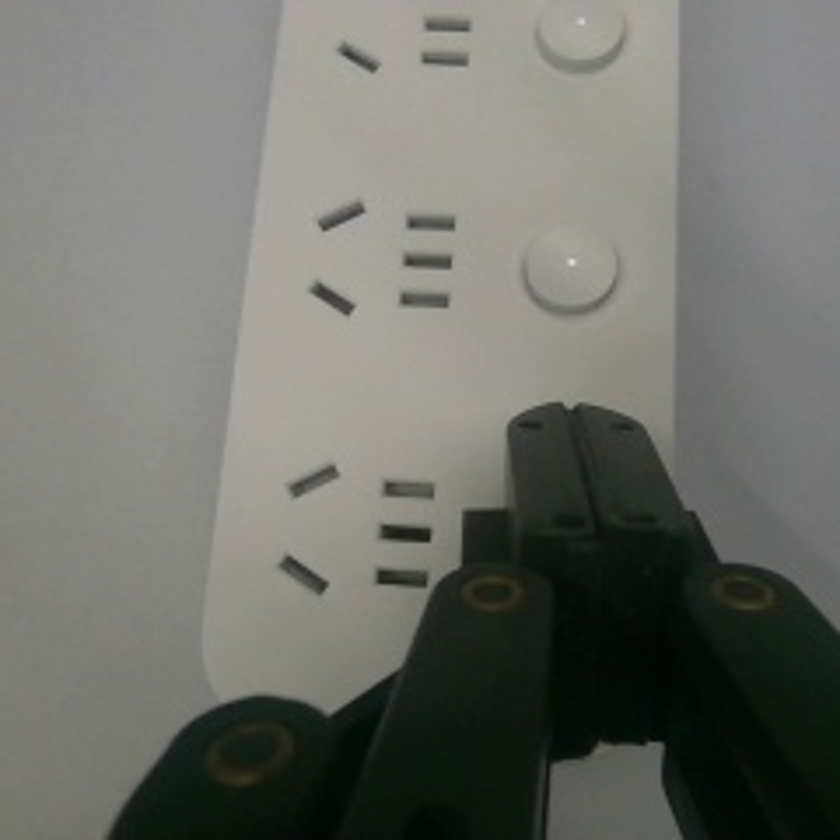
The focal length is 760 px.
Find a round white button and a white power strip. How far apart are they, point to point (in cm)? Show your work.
Round white button: at (572, 260), depth ≈ 11.1 cm
White power strip: at (463, 281), depth ≈ 11.2 cm
Difference in the image plane ≈ 1.6 cm
Depth difference = 11.2 - 11.1 = 0.1 cm
Total distance = √(difference in the image plane² + depth difference²) = √(1.6² + 0.1²) = 1.6 cm
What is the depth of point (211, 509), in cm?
13.9
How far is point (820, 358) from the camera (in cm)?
14.5
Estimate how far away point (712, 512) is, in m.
0.139
